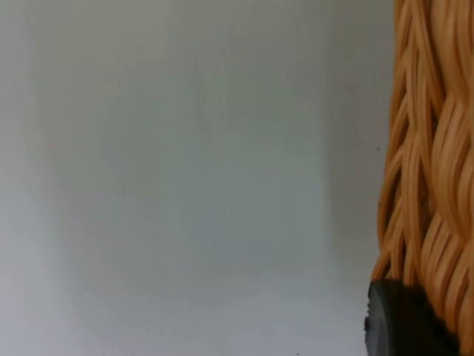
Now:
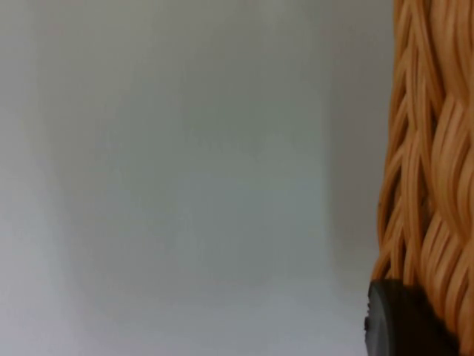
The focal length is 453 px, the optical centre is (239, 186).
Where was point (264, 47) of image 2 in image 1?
[258, 59]
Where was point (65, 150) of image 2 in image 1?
[77, 157]
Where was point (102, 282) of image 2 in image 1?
[113, 280]
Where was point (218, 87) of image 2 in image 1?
[216, 97]
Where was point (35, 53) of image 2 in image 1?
[49, 70]
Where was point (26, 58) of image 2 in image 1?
[41, 76]
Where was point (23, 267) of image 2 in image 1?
[40, 266]
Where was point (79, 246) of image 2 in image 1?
[91, 246]
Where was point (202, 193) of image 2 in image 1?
[204, 196]
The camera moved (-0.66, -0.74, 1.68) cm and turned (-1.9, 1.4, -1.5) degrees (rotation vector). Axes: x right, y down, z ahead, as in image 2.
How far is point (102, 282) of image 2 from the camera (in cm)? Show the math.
In image 1: (113, 280)
Lens distortion: small
Corrected for the turn = (113, 280) rotated by (1.9, -1.4, 1.5) degrees = (100, 262)
Shift in y = 262 - 282 = -20 px
Pixels from centre = 262 - 186 = 76 px
Depth = (focal length * move down - pixels from centre * move ahead) / shift = (453 * (-0.74) - 76 * 1.68) / (-20) = (-335.22 - 127.68) / (-20) = -462.9 / (-20) = 23.1 cm
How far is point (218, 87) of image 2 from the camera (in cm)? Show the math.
In image 1: (216, 97)
Lens distortion: small
Corrected for the turn = (216, 97) rotated by (1.9, -1.4, 1.5) degrees = (207, 80)
Shift in x = 207 - 218 = -11 px
Pixels from centre = 207 - 239 = -32 px
Depth = (focal length * move right - pixels from centre * move ahead) / shift = (453 * (-0.66) - (-32) * 1.68) / (-11) = (-298.98 - (-53.76)) / (-11) = -245.22 / (-11) = 22.3 cm
